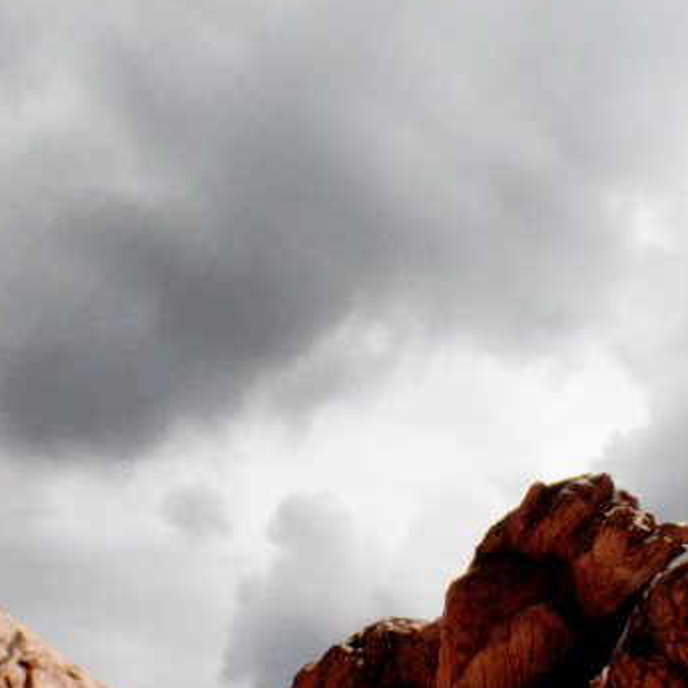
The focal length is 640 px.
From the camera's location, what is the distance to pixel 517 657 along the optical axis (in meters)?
23.8

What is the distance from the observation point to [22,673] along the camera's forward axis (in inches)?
2489

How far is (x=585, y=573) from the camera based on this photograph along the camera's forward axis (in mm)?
23272

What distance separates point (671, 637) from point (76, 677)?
71.5m

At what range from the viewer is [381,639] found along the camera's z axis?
149 ft

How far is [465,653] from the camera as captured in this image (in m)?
26.3

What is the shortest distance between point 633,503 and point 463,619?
350 inches

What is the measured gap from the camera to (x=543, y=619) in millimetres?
23960

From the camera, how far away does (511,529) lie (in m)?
28.4

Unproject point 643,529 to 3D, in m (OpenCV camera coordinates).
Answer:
(11.29, 6.97, 22.27)

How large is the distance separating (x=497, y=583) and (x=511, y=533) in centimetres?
242

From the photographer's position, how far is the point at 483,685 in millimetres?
24309

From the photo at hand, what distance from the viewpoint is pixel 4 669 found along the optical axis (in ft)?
204

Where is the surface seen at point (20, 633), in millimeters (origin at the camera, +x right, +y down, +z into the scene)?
(-30313, 28178, 65548)

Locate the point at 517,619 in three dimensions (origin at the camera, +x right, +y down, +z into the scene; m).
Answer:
(7.15, 11.11, 24.55)
